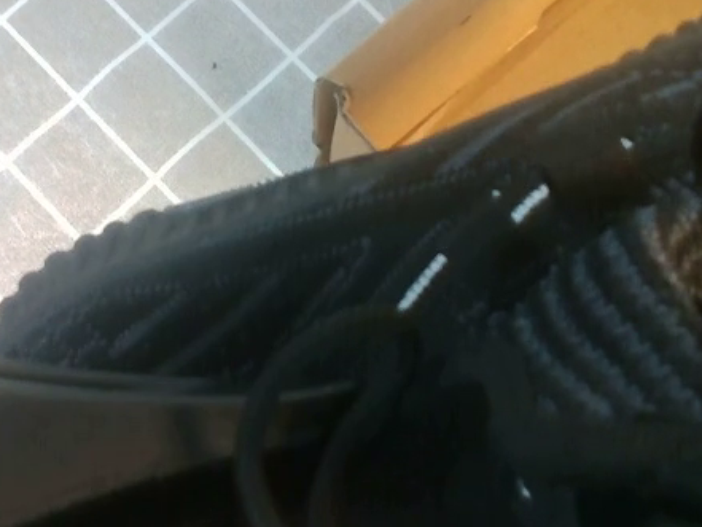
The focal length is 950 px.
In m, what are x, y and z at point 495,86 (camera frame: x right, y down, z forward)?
(0.057, -0.070, 0.386)

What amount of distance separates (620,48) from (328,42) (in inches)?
4.62

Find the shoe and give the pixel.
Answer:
[274, 281]

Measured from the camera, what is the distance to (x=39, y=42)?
0.402 m

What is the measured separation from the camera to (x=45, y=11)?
40.4cm

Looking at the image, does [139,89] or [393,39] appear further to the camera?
[139,89]

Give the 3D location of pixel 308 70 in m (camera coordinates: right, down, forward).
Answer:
(-0.018, -0.082, 0.404)

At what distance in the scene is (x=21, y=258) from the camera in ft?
1.256

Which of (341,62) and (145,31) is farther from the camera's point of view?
(145,31)

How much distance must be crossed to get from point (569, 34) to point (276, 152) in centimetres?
12.6

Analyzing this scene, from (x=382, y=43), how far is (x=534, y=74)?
0.134 m

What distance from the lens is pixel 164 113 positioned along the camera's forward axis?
0.398 meters

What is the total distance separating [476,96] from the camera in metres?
0.384

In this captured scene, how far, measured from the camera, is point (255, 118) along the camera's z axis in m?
0.399

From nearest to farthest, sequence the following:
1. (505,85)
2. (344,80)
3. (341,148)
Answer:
1. (344,80)
2. (341,148)
3. (505,85)

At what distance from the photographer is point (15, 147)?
0.392m

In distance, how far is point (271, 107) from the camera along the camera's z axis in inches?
15.75

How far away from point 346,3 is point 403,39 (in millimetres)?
148
